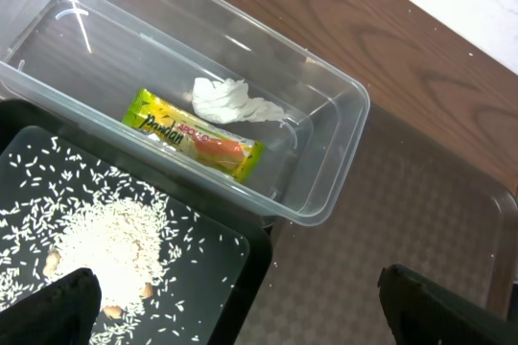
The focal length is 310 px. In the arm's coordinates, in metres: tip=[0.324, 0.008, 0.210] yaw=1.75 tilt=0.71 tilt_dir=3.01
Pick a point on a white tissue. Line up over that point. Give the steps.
White tissue: at (223, 104)
Where the gripper would land: (178, 253)
Gap right in the image ~ 0.033 m
Gap up in the image ~ 0.141 m
Image right, in the arm's axes = (cos(yaw), sin(yaw)) = (cos(1.75), sin(1.75)) = (-0.178, 0.984)
Image up, in the arm's axes = (-sin(yaw), cos(yaw)) = (-0.984, -0.178)
Move = gap right * image right + gap up * image up = 0.033 * (-0.178, 0.984) + 0.141 * (-0.984, -0.178) = (-0.145, 0.007) m
Target = tip + move = (0.324, 0.008) + (-0.145, 0.007) = (0.179, 0.015) m
Distance to move = sqrt((-0.145)**2 + 0.007**2) = 0.145 m
Lined up to begin with (within 0.02 m)? 0.145 >= 0.02, so no
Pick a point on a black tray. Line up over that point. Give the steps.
Black tray: at (1, 134)
Where the gripper would land: (178, 253)
Gap right in the image ~ -0.161 m
Gap up in the image ~ 0.101 m
Image right, in the arm's axes = (cos(yaw), sin(yaw)) = (cos(1.75), sin(1.75)) = (-0.178, 0.984)
Image up, in the arm's axes = (-sin(yaw), cos(yaw)) = (-0.984, -0.178)
Move = gap right * image right + gap up * image up = -0.161 * (-0.178, 0.984) + 0.101 * (-0.984, -0.178) = (-0.071, -0.176) m
Target = tip + move = (0.324, 0.008) + (-0.071, -0.176) = (0.253, -0.168) m
Distance to move = sqrt((-0.071)**2 + (-0.176)**2) = 0.190 m
Lined up to begin with (within 0.02 m)? 0.190 >= 0.02, so no
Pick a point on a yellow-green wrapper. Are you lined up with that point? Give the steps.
Yellow-green wrapper: at (217, 148)
Where the gripper would land: (178, 253)
Gap right in the image ~ 0.032 m
Gap up in the image ~ 0.103 m
Image right, in the arm's axes = (cos(yaw), sin(yaw)) = (cos(1.75), sin(1.75)) = (-0.178, 0.984)
Image up, in the arm's axes = (-sin(yaw), cos(yaw)) = (-0.984, -0.178)
Move = gap right * image right + gap up * image up = 0.032 * (-0.178, 0.984) + 0.103 * (-0.984, -0.178) = (-0.107, 0.013) m
Target = tip + move = (0.324, 0.008) + (-0.107, 0.013) = (0.217, 0.021) m
Distance to move = sqrt((-0.107)**2 + 0.013**2) = 0.108 m
Lined up (within 0.02 m)? 0.108 >= 0.02, so no
